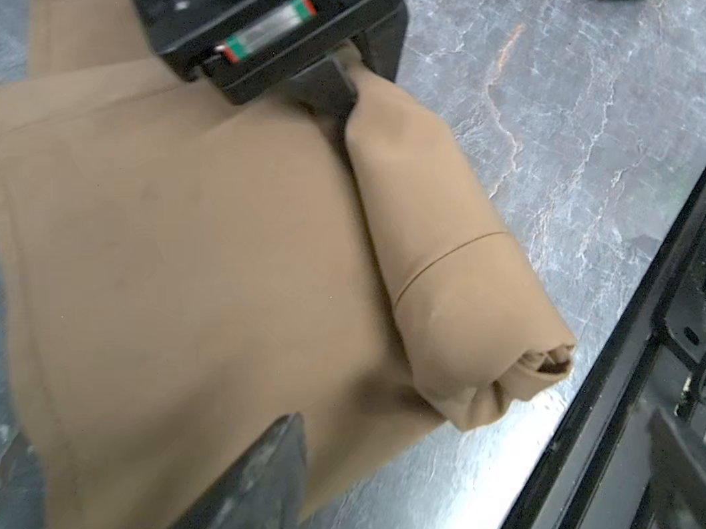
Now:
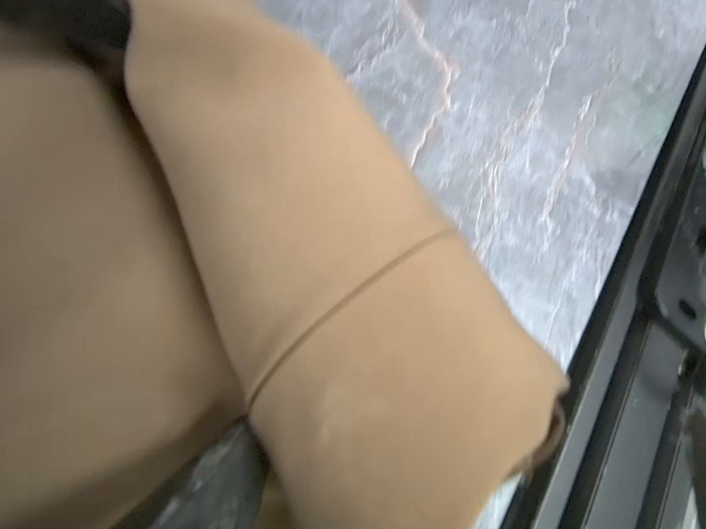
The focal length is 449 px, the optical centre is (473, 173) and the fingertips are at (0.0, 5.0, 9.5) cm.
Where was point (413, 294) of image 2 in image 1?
[484, 257]
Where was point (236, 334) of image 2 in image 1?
[391, 267]
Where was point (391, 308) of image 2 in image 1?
[472, 261]
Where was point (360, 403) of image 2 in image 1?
[451, 305]
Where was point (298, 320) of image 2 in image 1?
[424, 260]
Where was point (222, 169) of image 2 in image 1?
[389, 182]
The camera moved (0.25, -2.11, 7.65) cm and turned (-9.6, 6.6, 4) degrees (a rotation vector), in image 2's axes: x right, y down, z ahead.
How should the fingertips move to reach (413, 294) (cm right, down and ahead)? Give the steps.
In image 1: (484, 257)
Lens distortion: small
With the camera's turn undone = (484, 257) rotated by (9.6, -6.6, -4) degrees = (435, 182)
Shift in y = 182 − 294 = -112 px
Pixels from centre = 182 − 173 = 9 px
Depth = (focal length × move down − pixels from centre × move ahead) / shift = (449 × (-2.11) − 9 × 7.65) / (-112) = (-947.39 − 68.85) / (-112) = -1016.24 / (-112) = 9.1 cm
Right of the camera ≈ -1.2 cm
Down from the camera ≈ 2.3 cm
Offset = (right, down, depth) − fingertips = (-1.2, 2.3, 9.1) − (0.0, 5.0, 9.5) = (-1.2, -2.7, -0.4) cm
Is that point where the fingertips would close? no
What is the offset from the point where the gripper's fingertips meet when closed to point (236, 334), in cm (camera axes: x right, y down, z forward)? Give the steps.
In image 1: (391, 267)
Lens distortion: small
With the camera's turn undone = (391, 267) rotated by (9.6, -6.6, -4) degrees = (343, 199)
Shift in y = 199 − 334 = -135 px
Pixels from centre = 199 − 173 = 26 px
Depth = (focal length × move down − pixels from centre × move ahead) / shift = (449 × (-2.11) − 26 × 7.65) / (-135) = (-947.39 − 198.9) / (-135) = -1146.29 / (-135) = 8.5 cm
Right of the camera ≈ -4.5 cm
Down from the camera ≈ 2.9 cm
Offset = (right, down, depth) − fingertips = (-4.5, 2.9, 8.5) − (0.0, 5.0, 9.5) = (-4.5, -2.1, -1.0) cm
Is that point where the fingertips would close? no
